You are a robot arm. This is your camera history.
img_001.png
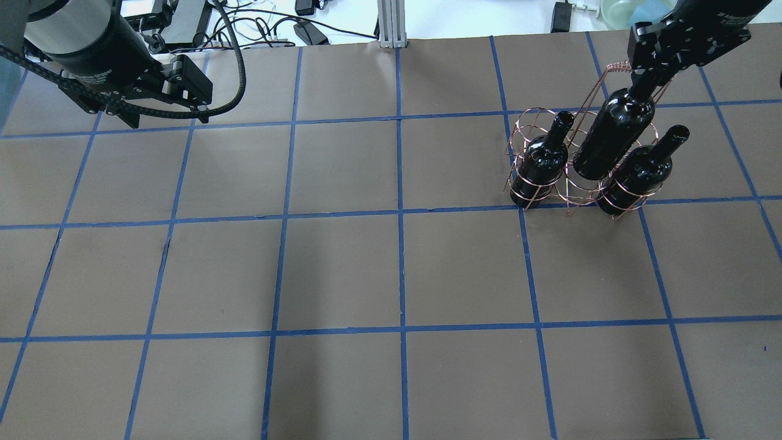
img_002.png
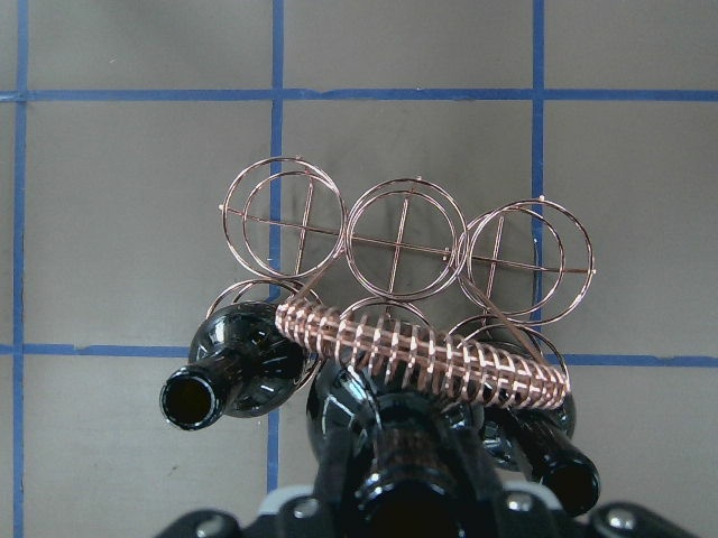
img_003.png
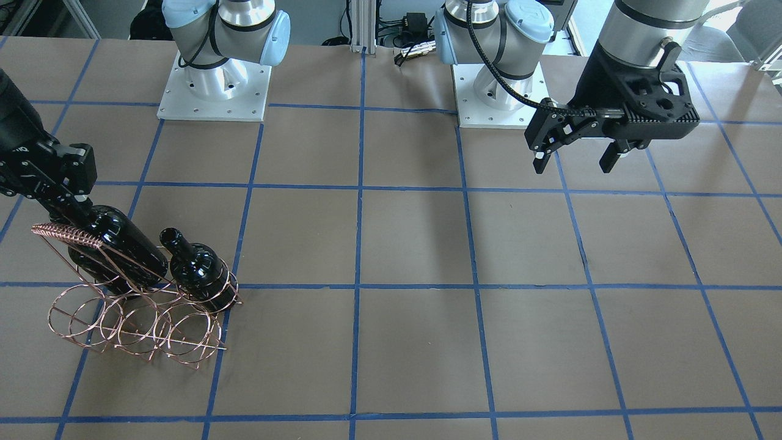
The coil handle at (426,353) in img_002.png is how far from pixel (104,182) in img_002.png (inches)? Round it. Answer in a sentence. That's roughly 17 inches.
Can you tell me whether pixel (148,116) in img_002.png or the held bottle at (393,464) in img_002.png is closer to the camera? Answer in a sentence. Pretty sure it's the held bottle at (393,464) in img_002.png.
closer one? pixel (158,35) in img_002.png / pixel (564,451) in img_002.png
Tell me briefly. Going with pixel (564,451) in img_002.png.
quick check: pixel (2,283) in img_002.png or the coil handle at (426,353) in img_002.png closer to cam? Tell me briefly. the coil handle at (426,353) in img_002.png
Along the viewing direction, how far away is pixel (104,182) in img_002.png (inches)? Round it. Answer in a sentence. I'd say 19 inches.
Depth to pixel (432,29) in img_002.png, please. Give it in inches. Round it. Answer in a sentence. I'd estimate 18 inches.
